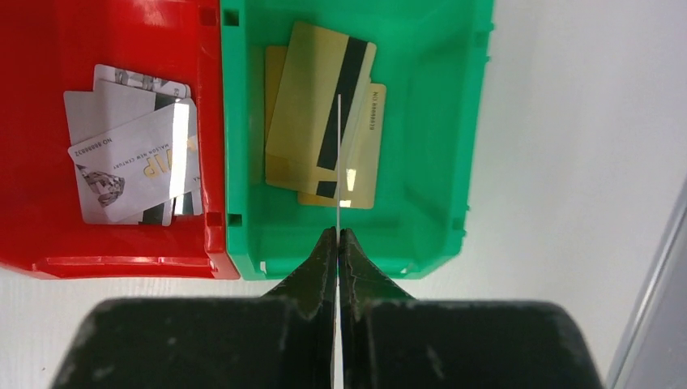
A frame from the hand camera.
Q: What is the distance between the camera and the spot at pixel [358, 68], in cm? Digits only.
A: 22.5
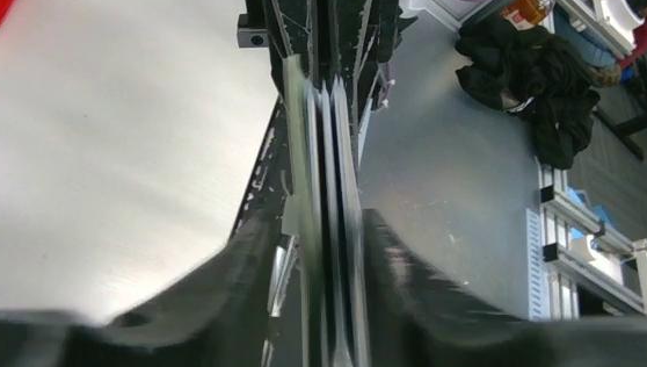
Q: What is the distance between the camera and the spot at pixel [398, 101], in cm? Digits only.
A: 73.9
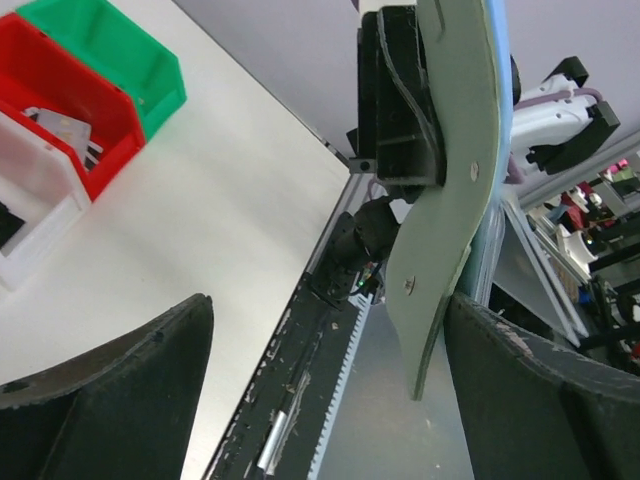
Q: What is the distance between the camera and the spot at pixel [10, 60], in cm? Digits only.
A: 49.7
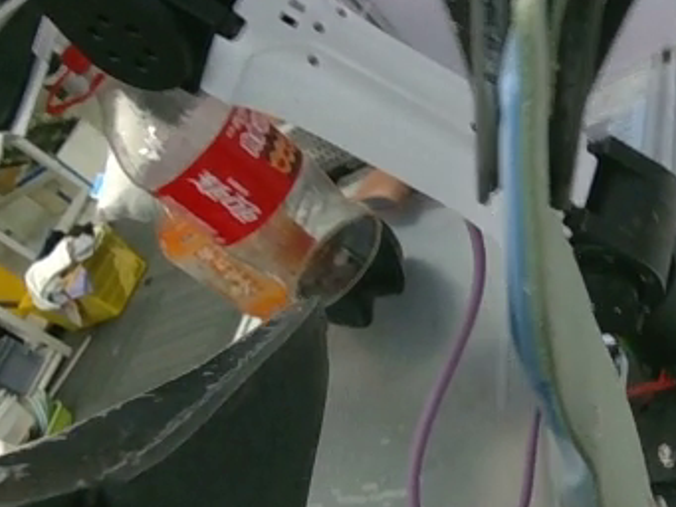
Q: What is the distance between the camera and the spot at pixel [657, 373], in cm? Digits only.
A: 49.3
